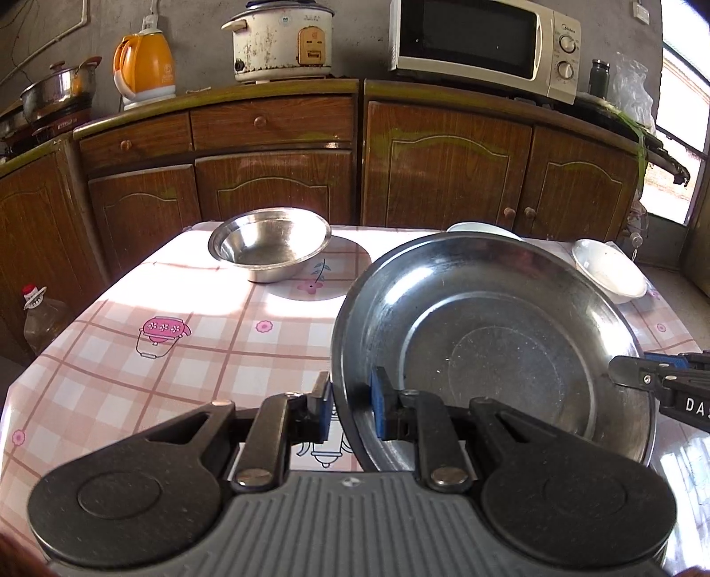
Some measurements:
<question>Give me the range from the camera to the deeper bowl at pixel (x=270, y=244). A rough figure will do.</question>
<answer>Roughly 478 millimeters</answer>
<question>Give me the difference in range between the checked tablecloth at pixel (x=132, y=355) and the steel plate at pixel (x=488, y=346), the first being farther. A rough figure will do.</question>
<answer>Roughly 117 millimeters</answer>
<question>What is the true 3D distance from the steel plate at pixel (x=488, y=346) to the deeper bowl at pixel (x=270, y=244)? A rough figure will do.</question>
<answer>Roughly 370 millimeters</answer>
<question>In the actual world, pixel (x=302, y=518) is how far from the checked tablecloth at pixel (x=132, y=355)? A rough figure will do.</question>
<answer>Roughly 354 millimeters</answer>
